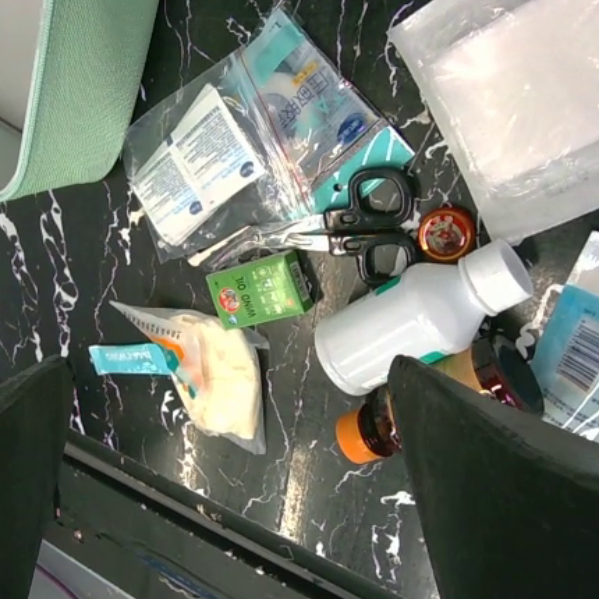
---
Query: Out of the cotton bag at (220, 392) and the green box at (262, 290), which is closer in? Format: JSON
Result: {"answer": "green box"}
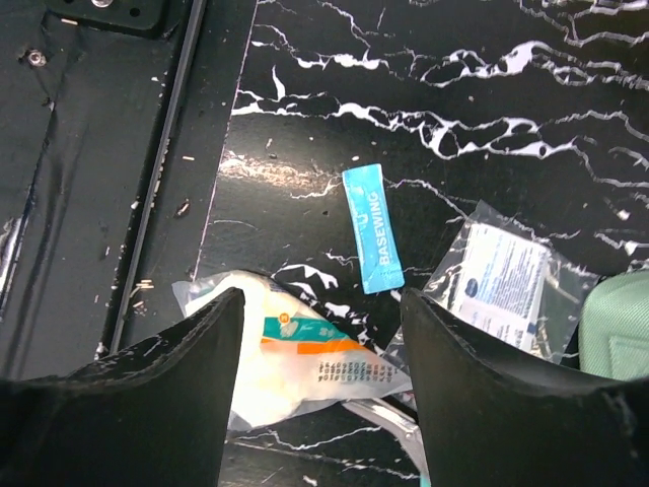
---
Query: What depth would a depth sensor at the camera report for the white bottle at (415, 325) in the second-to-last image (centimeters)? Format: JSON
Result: {"answer_cm": 25.0}
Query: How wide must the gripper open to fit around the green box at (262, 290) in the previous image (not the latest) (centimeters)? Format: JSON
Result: {"answer_cm": 3.6}
